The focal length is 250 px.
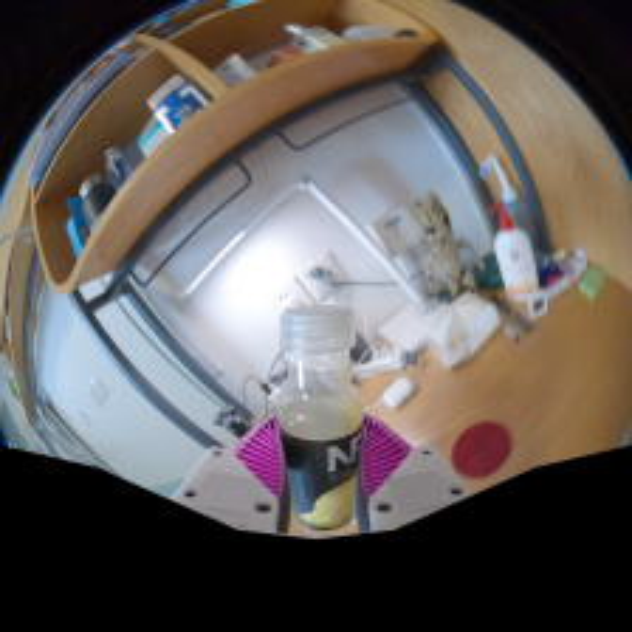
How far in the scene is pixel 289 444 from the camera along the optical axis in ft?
0.351

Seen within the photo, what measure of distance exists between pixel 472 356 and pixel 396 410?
0.186m

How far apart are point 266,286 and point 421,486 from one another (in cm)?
62.0

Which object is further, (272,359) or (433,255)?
(272,359)

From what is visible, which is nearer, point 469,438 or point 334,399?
point 334,399

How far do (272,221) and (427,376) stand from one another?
0.511 meters

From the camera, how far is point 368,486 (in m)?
0.072

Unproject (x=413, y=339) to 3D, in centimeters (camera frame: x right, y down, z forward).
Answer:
(22.6, 6.0, 55.1)

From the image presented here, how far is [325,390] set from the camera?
0.353ft

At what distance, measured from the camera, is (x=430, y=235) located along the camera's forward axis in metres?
0.439

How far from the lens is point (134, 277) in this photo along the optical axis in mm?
458

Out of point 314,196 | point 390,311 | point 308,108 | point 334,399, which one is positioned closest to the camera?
point 334,399

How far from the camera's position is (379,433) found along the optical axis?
0.111m

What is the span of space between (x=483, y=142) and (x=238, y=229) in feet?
2.235

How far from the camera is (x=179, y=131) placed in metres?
0.222

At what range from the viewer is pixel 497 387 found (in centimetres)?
31.7

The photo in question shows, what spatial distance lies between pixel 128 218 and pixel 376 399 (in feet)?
2.031

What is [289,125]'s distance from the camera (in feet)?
1.214

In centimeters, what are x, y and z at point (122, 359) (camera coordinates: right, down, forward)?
(-44.7, 10.4, 42.4)

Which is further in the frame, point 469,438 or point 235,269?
point 235,269

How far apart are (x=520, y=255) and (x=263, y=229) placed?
0.593 metres

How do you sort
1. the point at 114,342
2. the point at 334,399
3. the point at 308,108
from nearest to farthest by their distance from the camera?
the point at 334,399, the point at 308,108, the point at 114,342

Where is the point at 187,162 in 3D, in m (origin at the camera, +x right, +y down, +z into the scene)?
(-0.215, -0.253, 0.306)
